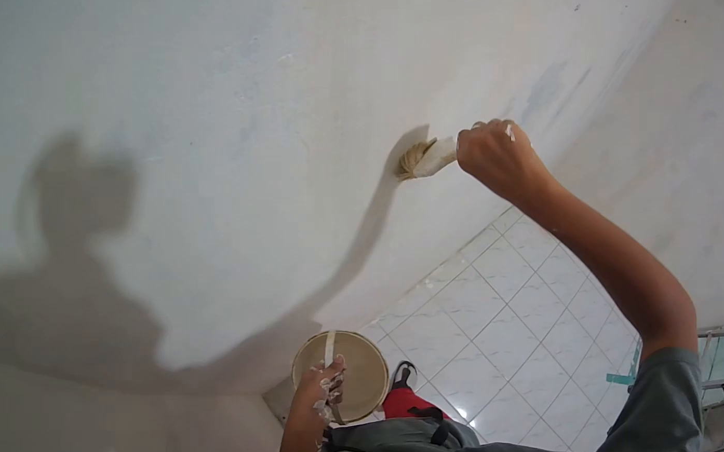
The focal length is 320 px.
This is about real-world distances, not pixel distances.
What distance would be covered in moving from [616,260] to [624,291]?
0.04 metres

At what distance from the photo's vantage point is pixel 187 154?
201 mm

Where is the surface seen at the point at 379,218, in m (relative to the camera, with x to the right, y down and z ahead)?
(0.030, -0.013, 0.557)

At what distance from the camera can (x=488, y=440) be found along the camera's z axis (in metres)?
1.26

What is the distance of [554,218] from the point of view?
28.0 cm

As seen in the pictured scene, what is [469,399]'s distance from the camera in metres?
1.32

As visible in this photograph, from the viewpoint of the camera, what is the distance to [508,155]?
0.957 feet

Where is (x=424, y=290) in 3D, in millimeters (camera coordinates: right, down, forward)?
(314, 330, 1583)

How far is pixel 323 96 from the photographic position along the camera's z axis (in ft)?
0.83

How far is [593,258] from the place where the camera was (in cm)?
26.6

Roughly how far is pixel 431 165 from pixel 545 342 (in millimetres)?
1605

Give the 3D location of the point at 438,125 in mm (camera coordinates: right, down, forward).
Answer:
(107, -144, 431)

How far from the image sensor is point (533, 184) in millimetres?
286

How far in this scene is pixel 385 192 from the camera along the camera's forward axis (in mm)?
489

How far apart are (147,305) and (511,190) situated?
40.2 centimetres
